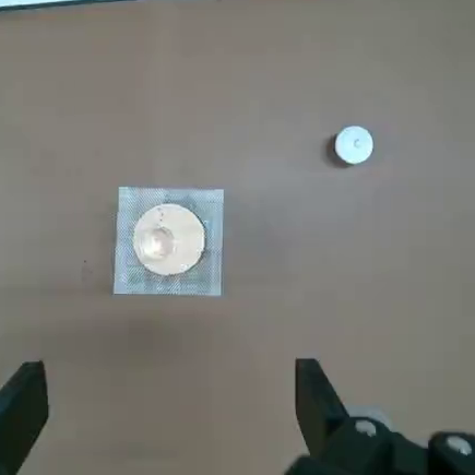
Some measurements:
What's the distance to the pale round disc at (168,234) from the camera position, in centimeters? 49.0
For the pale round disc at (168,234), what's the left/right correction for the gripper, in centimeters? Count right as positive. -2.7
